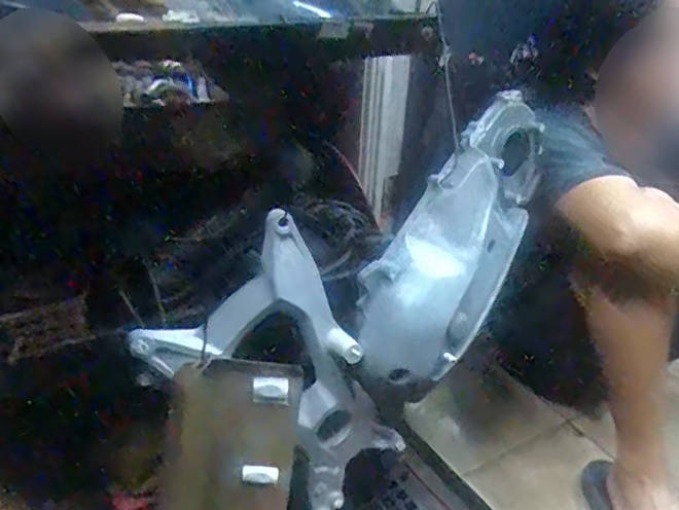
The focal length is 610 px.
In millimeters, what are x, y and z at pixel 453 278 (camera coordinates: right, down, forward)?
(134, 27, 723)

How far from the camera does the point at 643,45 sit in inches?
39.25

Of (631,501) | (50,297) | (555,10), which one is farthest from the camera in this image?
(555,10)

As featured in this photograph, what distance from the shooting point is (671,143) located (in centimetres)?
102.7

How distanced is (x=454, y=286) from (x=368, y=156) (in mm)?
363

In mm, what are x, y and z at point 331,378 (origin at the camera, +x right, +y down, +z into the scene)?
(-10, 154, 762)

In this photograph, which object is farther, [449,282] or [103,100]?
[449,282]

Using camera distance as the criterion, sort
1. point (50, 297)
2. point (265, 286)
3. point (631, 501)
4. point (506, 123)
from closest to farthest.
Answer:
point (50, 297)
point (265, 286)
point (506, 123)
point (631, 501)

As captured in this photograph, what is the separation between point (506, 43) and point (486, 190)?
15.20 inches

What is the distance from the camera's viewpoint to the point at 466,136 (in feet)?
2.538

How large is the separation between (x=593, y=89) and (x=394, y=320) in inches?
24.44

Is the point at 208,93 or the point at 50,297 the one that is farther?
the point at 50,297

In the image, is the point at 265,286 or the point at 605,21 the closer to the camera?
the point at 265,286

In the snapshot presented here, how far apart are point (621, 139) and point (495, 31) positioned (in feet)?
0.927

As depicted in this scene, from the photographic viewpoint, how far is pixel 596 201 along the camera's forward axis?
30.93 inches

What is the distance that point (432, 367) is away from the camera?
72.8 centimetres

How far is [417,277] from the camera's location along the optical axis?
0.710m

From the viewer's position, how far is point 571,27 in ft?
3.340

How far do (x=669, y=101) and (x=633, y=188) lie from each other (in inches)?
11.69

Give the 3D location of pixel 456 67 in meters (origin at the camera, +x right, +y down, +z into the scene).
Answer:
(0.193, -0.310, 1.015)

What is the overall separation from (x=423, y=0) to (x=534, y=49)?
229 mm

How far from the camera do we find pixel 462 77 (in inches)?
40.34

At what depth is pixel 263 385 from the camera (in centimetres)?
64.0
